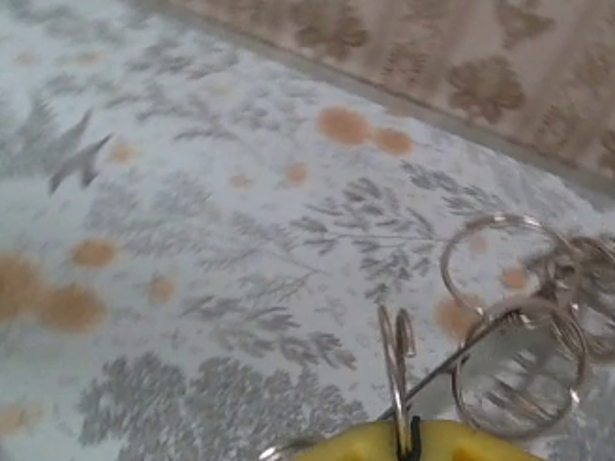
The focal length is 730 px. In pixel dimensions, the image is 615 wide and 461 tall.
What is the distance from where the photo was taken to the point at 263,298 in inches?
18.05

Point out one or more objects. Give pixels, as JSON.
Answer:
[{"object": "silvery wire keyring", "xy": [520, 358]}]

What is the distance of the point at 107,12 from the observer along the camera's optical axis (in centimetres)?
58.6

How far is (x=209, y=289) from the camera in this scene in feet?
1.49

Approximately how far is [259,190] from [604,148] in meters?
0.30

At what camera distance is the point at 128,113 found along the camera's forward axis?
1.728 feet

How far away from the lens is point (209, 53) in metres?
0.58

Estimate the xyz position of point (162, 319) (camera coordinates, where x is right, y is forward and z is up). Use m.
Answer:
(-0.082, 0.437, -0.050)

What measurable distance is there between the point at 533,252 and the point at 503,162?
0.09 metres

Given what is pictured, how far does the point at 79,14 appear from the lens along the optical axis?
578 mm

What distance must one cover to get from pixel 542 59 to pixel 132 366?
1.239 feet

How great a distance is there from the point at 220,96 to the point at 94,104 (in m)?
0.09

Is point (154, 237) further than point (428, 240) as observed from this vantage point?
No

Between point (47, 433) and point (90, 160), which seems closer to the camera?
point (47, 433)

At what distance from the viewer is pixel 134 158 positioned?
503mm

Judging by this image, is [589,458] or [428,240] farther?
[428,240]

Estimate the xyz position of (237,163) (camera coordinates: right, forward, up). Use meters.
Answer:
(-0.048, 0.520, 0.047)

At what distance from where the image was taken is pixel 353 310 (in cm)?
46.7
